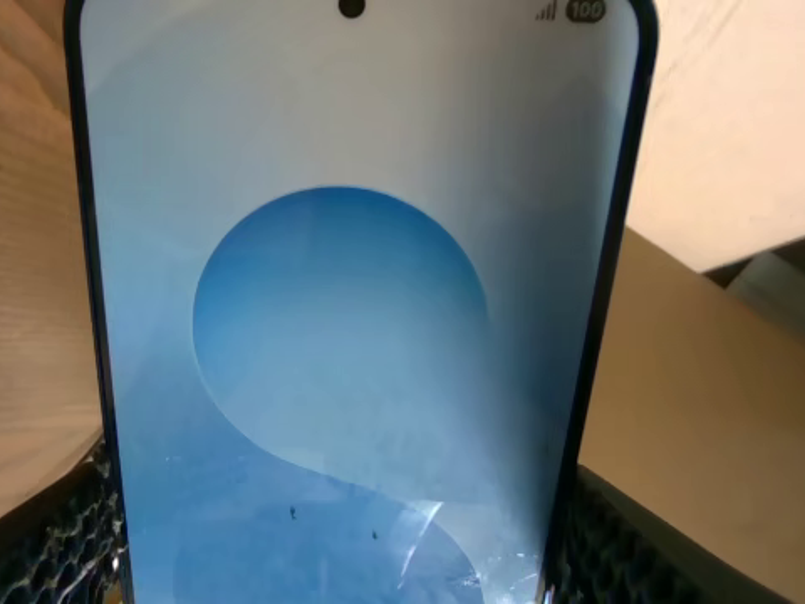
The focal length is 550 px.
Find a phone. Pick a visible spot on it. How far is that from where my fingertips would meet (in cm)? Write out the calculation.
Where the fingertips would meet: at (332, 495), depth ~ 9.5 cm
Phone: at (358, 158), depth ~ 7.2 cm
Forward = object depth - fingertip depth = 7.2 - 9.5 = -2.3 cm
Right of the fingertips ~ 0.4 cm
Down from the fingertips ~ -5.3 cm
Distance = sqrt(forward**2 + right**2 + down**2) = sqrt((-2.3)**2 + 0.4**2 + (-5.3)**2) = 5.8 cm
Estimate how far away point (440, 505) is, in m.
0.087
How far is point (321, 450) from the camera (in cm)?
8.5
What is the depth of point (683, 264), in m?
0.841
